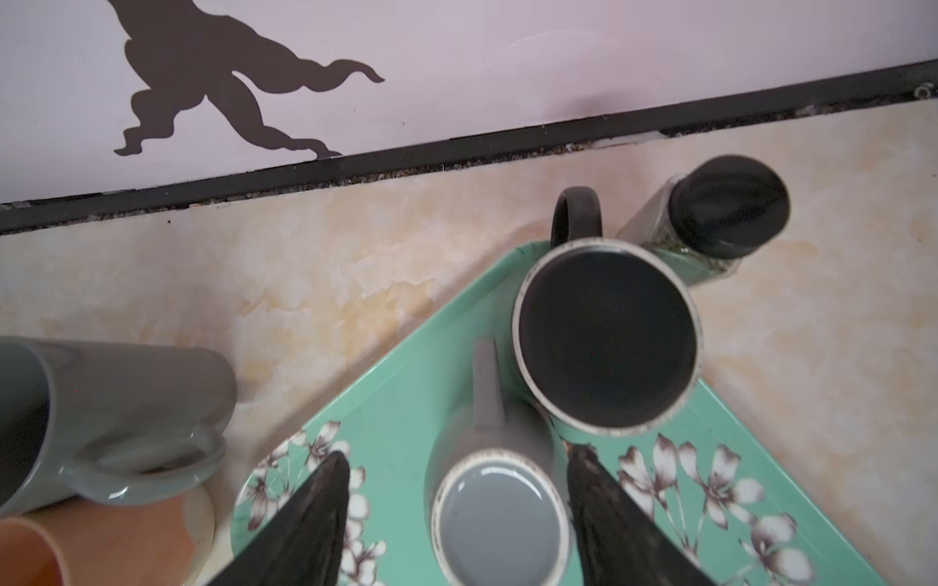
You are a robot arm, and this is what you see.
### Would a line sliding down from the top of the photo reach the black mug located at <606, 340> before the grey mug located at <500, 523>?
yes

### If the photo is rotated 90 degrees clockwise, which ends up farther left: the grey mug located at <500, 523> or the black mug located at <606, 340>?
the grey mug

